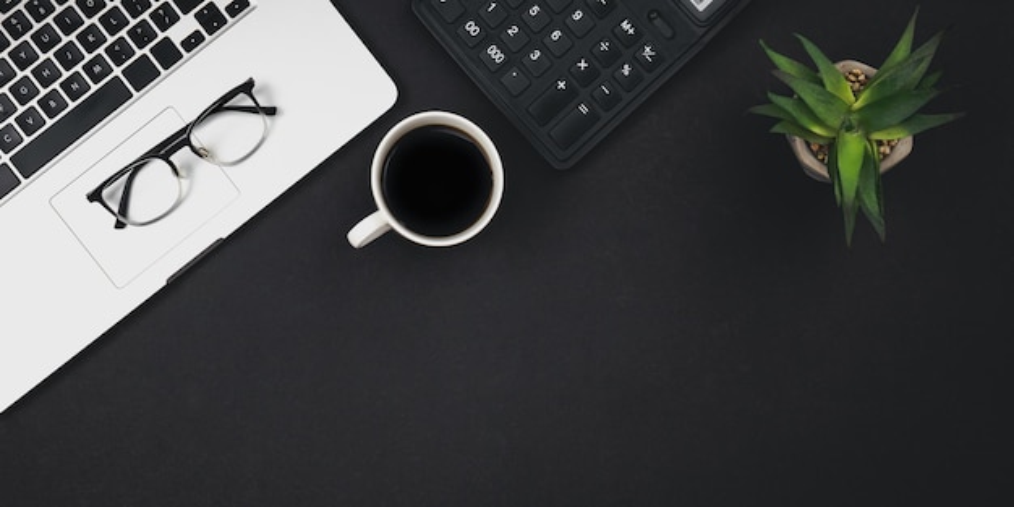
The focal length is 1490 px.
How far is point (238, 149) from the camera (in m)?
0.99
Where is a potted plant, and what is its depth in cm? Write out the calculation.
Location: (856, 117)
Edge pixels: (818, 178), (917, 10)
Span in the image = √((917 − 818)² + (178 − 10)²) = 195 px
Actual span ≈ 12.1 cm
Depth = focal length × actual span / span in the image = 1490 × 12.1 / 195 = 92.5 cm
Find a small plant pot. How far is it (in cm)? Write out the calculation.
Location: (820, 166)
Edge pixels: (804, 170), (875, 73)
Span in the image = √((875 − 804)² + (170 − 73)²) = 120 px
Actual span ≈ 7.8 cm
Depth = focal length × actual span / span in the image = 1490 × 7.8 / 120 = 96.8 cm
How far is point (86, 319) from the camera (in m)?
0.99
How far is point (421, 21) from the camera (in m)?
1.01
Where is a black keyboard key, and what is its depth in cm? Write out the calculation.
Location: (72, 127)
Edge pixels: (18, 169), (125, 85)
Span in the image = √((125 − 18)² + (169 − 85)²) = 136 px
Actual span ≈ 9.0 cm
Depth = focal length × actual span / span in the image = 1490 × 9.0 / 136 = 98.6 cm
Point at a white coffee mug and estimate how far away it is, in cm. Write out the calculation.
Location: (384, 206)
Edge pixels: (349, 242), (489, 140)
Span in the image = √((489 − 349)² + (242 − 140)²) = 173 px
Actual span ≈ 11.3 cm
Depth = focal length × actual span / span in the image = 1490 × 11.3 / 173 = 97.3 cm
